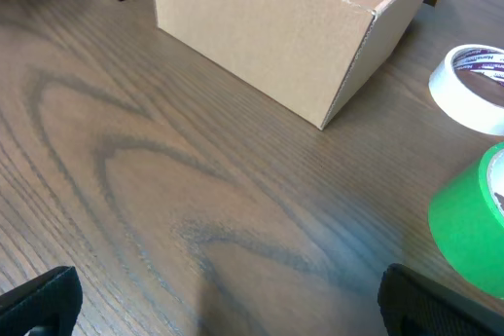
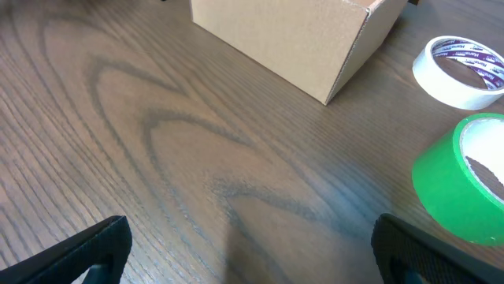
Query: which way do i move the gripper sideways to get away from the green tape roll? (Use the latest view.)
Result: Left
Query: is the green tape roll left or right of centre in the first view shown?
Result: Right
